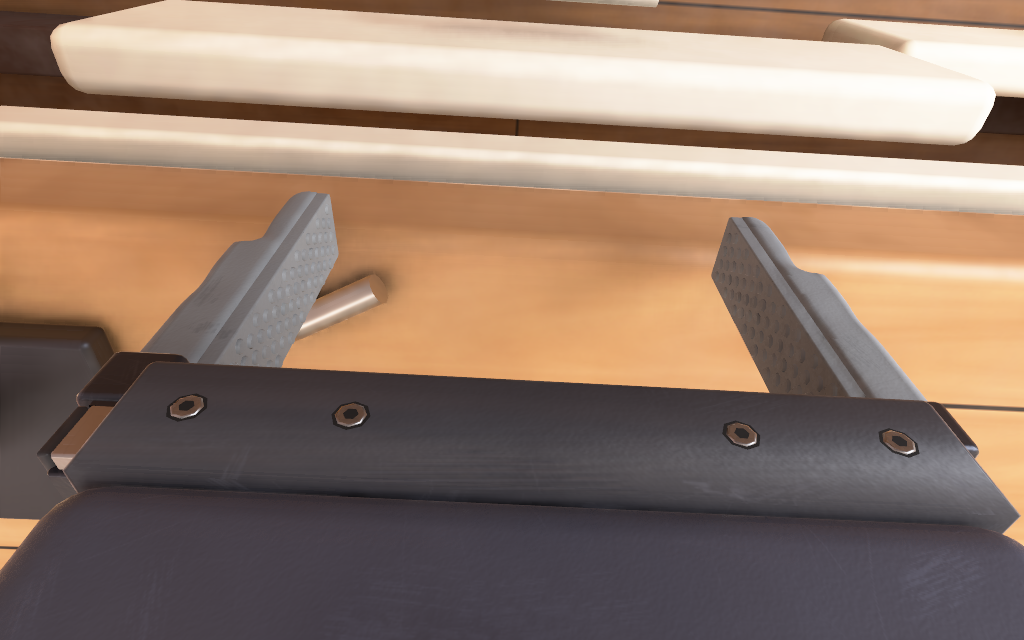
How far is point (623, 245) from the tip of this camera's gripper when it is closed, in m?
0.035

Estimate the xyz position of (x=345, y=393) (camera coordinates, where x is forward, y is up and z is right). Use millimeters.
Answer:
(75, -10, -22)

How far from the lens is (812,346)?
0.367ft

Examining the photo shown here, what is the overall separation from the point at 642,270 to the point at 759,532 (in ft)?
0.413

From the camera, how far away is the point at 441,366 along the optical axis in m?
0.203

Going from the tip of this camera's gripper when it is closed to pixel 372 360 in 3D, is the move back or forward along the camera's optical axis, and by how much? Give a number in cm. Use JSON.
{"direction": "forward", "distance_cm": 4.0}

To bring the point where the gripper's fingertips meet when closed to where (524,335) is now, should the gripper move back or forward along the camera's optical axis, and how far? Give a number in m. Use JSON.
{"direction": "forward", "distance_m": 0.033}

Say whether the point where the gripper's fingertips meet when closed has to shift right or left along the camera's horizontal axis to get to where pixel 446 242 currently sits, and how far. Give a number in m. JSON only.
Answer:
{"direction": "left", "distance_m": 0.025}

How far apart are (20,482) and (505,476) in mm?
256

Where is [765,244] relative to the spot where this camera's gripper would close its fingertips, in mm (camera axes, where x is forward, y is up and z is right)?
(-19, -5, 60)

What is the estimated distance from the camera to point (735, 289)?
150 mm

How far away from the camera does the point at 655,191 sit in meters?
0.217

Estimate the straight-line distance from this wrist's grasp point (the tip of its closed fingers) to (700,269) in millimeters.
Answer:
59

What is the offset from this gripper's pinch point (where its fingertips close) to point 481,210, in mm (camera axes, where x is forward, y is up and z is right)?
(28, 13, -15)

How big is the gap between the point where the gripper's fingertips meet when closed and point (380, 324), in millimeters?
64

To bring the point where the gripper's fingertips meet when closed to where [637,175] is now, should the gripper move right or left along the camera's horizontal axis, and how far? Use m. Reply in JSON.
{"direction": "right", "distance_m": 0.043}

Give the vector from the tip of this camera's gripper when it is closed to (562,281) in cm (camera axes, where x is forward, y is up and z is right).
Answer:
(2.0, -1.2, 1.2)

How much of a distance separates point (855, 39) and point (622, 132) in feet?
1.090

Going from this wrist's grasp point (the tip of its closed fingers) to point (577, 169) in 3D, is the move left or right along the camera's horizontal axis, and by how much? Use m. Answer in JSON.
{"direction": "right", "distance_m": 0.020}

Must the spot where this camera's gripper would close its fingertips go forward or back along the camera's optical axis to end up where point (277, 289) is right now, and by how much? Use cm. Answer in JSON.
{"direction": "back", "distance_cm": 4.0}
